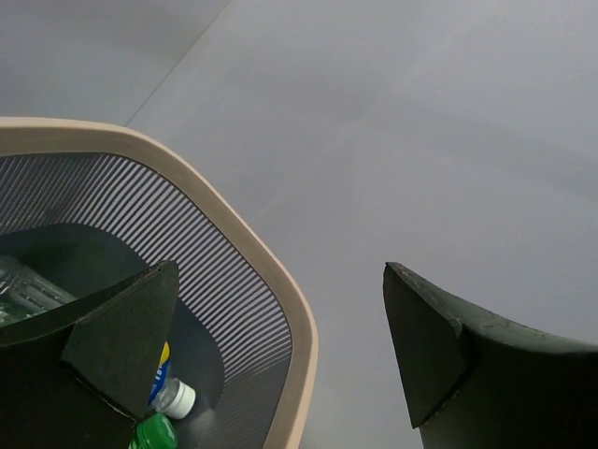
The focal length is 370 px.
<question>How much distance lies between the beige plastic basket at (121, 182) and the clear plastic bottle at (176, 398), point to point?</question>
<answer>about 19.6 centimetres</answer>
